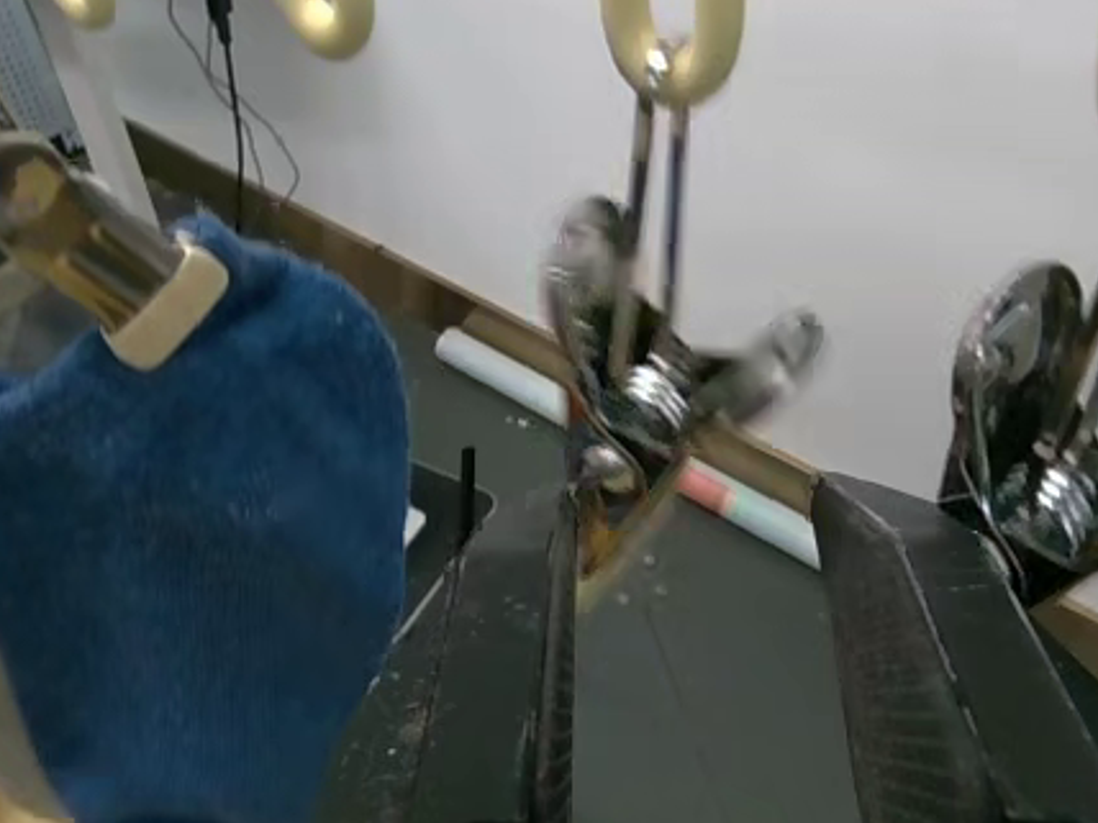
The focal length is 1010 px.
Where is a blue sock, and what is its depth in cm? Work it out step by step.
Location: (173, 537)
Edge pixels: (0, 652), (406, 460)
Apparent size = √((406 - 0)² + (652 - 460)²) = 449 px
Physical size ≈ 8.2 cm
Distance = focal length · physical size / apparent size = 1010 · 8.2 / 449 = 18.4 cm
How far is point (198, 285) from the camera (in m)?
0.159
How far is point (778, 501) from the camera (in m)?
1.220
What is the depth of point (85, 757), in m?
0.211
